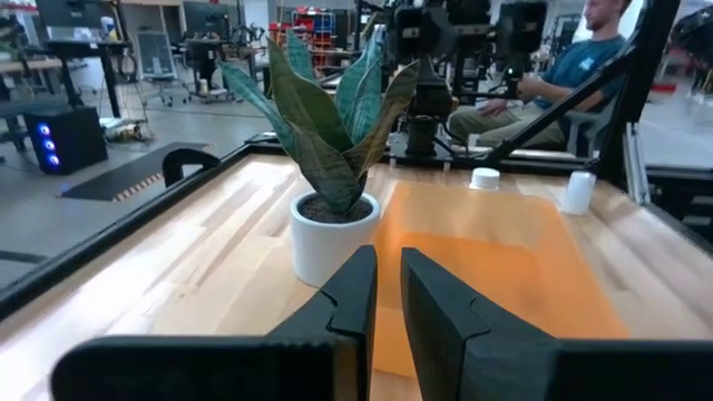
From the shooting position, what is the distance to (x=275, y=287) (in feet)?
1.177

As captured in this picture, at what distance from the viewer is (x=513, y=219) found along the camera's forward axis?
0.446 metres

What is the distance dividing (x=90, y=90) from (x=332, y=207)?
4.133 m

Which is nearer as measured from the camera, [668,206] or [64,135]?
[668,206]

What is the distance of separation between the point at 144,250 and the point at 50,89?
3648mm

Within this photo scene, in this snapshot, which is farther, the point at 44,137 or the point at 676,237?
the point at 44,137

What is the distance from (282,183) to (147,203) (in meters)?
0.200

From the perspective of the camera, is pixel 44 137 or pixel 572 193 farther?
pixel 44 137

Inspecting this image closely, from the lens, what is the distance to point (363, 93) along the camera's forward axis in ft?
1.116

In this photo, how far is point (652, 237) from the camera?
1.587ft

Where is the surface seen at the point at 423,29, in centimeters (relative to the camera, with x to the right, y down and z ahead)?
(8.4, -22.6, 46.5)

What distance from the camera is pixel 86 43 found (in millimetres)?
2977

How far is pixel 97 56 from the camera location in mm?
3069

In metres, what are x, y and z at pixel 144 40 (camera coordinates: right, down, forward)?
(-2.334, -1.771, 3.875)

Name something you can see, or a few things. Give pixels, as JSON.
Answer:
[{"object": "person", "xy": [568, 67]}]

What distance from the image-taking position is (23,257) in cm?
165.8

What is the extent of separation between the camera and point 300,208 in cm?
37.3

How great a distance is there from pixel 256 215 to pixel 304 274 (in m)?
0.165
